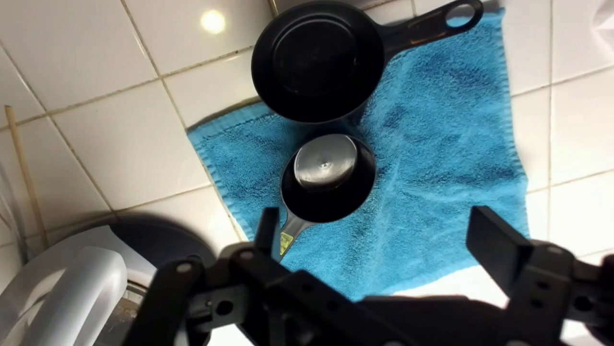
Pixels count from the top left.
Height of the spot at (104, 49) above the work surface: 0.0 cm
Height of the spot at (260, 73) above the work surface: 3.4 cm
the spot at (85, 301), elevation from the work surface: 12.2 cm
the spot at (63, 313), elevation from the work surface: 13.7 cm
